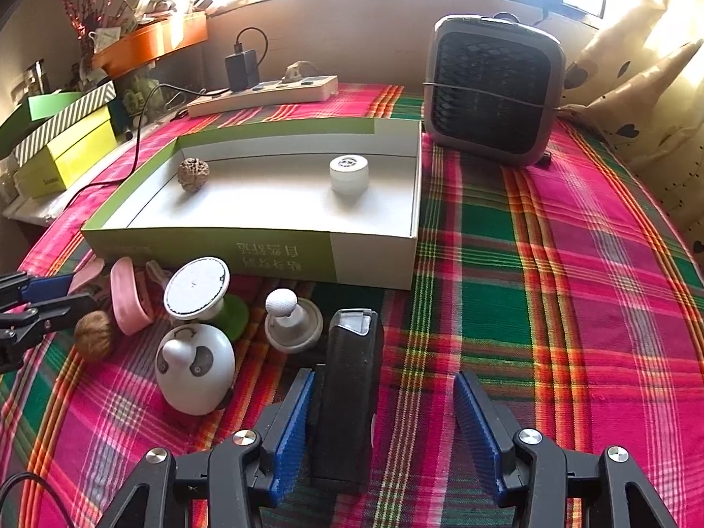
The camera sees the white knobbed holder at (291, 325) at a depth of 12.2 cm.
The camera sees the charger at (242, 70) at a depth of 35.0 cm.
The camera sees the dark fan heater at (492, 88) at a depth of 19.8 cm.
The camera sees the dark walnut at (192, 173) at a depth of 20.2 cm.
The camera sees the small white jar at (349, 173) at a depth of 19.4 cm.
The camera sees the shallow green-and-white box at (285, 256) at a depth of 14.5 cm.
